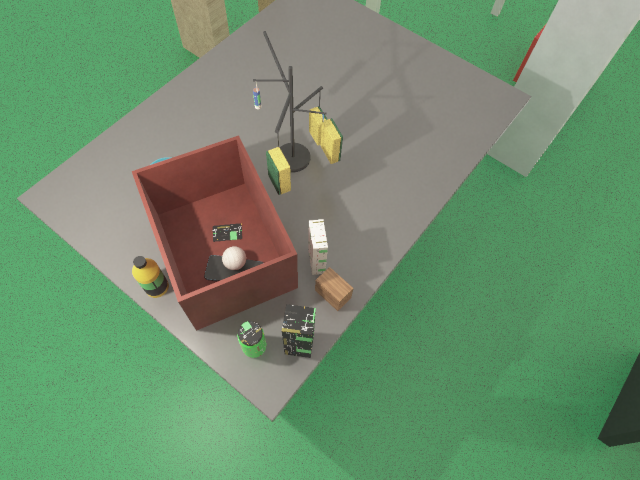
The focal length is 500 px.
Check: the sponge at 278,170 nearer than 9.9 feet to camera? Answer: Yes.
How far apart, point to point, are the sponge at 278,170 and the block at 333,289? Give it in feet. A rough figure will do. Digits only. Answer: 1
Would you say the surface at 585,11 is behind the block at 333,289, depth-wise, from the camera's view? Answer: Yes.
